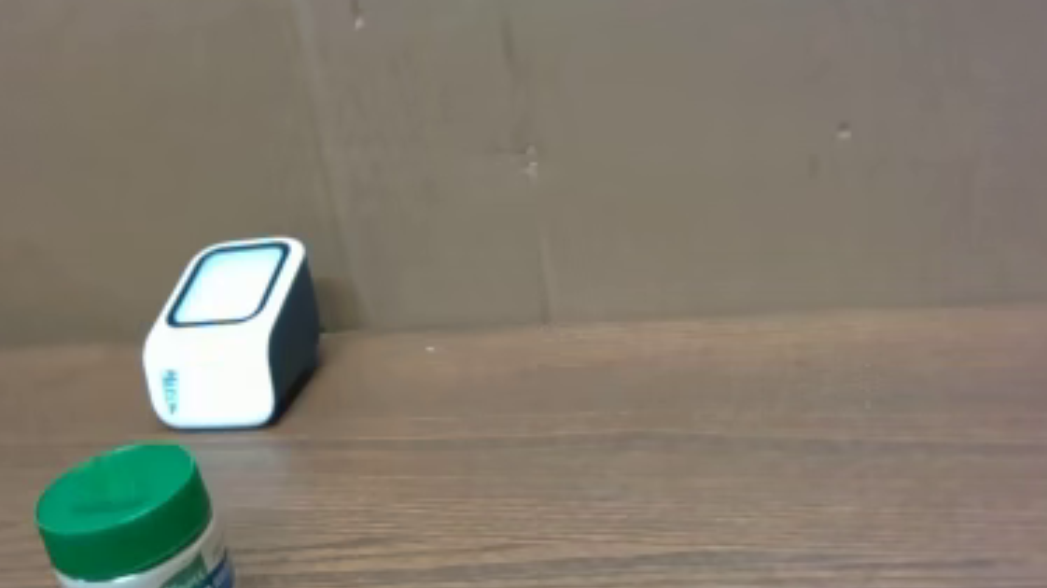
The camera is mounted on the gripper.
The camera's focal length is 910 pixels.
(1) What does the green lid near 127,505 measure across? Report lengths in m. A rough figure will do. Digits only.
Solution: 0.06
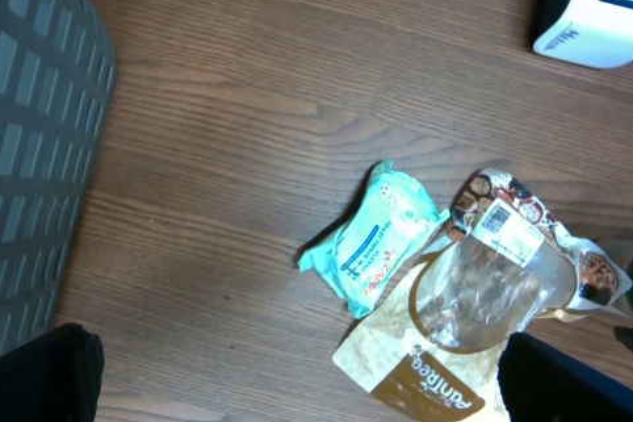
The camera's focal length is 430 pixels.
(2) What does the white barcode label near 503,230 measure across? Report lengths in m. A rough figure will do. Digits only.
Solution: 0.05
